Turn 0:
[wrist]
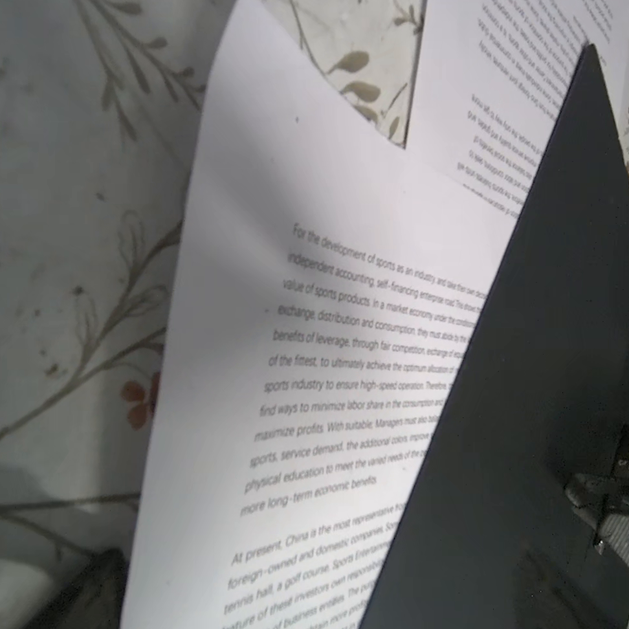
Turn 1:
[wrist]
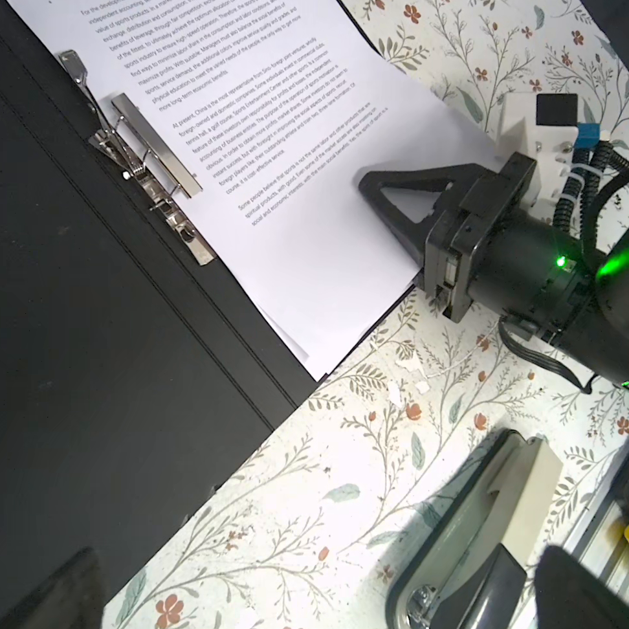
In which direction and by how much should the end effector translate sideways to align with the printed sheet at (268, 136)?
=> Left: 3.1 centimetres.
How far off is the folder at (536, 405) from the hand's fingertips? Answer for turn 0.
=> 19.4 centimetres.
